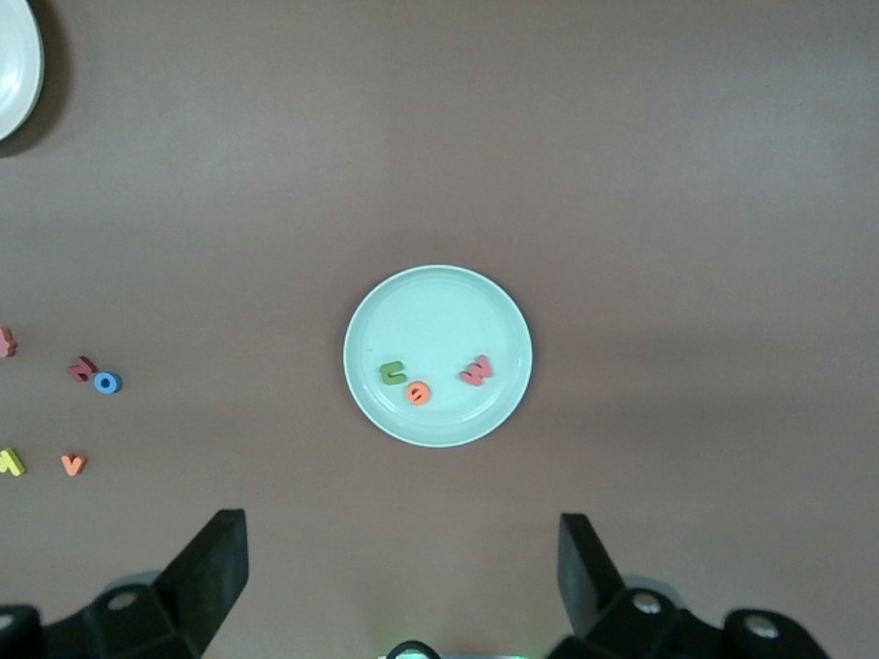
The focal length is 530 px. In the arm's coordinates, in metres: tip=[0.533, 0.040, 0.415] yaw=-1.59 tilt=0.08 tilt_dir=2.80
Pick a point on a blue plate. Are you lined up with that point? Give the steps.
Blue plate: at (431, 319)
Spot straight below the gripper: (438, 314)
Error right in the picture: about -0.007 m
Error up in the picture: about -0.005 m
Picture right, in the arm's axes = (cos(yaw), sin(yaw)) = (cos(-1.59), sin(-1.59)) = (-0.019, -1.000)
Picture up, in the arm's axes = (-sin(yaw), cos(yaw)) = (1.000, -0.019)
Move = error right * picture right + error up * picture up = -0.007 * (-0.019, -1.000) + (-0.005) * (1.000, -0.019) = (-0.005, 0.007) m
Goal = tip + move = (0.533, 0.040) + (-0.005, 0.007) = (0.528, 0.047) m
Length of the move = sqrt((-0.005)^2 + 0.007^2) = 0.009 m
Lined up (within 0.02 m)? 0.009 < 0.02, so yes
